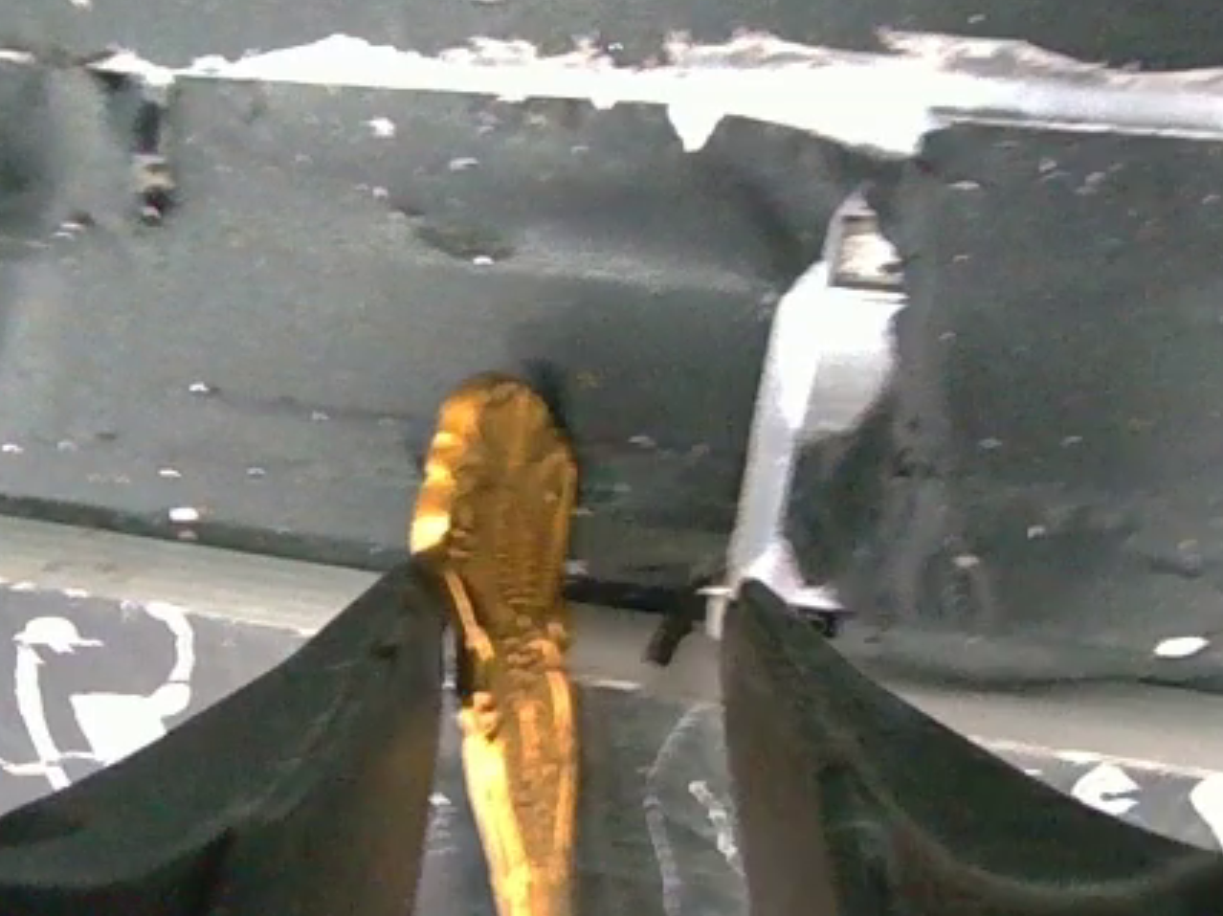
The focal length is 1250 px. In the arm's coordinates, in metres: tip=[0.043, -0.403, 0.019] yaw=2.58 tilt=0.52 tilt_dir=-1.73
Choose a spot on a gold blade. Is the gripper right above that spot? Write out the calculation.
Gold blade: pixel (500, 480)
Spot straight below the gripper: (590, 574)
Error right in the picture ≈ -0.008 m
Error up in the picture ≈ 0.015 m
Picture right, in the arm's axes = (cos(yaw), sin(yaw)) = (cos(2.58), sin(2.58)) = (-0.846, 0.533)
Picture up, in the arm's axes = (-sin(yaw), cos(yaw)) = (-0.533, -0.846)
Move = error right × picture right + error up × picture up = -0.008 × (-0.846, 0.533) + 0.015 × (-0.533, -0.846) = (-0.001, -0.017) m
Target = tip + move = (0.043, -0.403) + (-0.001, -0.017) = (0.042, -0.420) m
Distance to move = √((-0.001)² + (-0.017)²) = 0.017 m
Lined up (within 0.02 m)? 0.017 < 0.02, so yes
